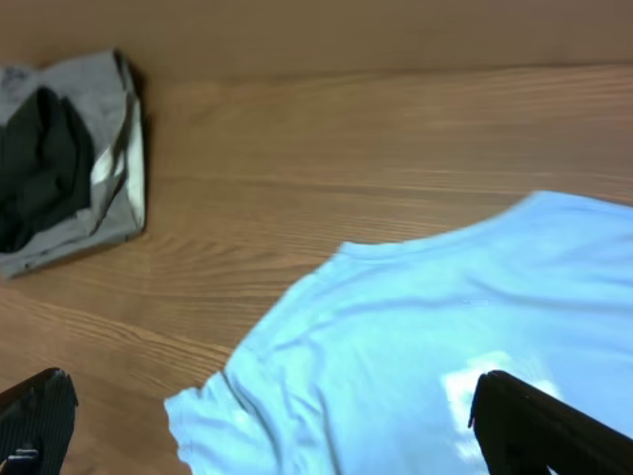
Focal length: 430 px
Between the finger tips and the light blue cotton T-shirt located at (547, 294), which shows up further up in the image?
the light blue cotton T-shirt located at (547, 294)
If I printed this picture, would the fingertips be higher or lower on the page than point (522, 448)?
higher
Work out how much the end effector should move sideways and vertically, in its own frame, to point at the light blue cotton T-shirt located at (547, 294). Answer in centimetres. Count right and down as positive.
[+25.1, +14.1]
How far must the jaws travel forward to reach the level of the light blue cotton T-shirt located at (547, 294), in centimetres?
26.3
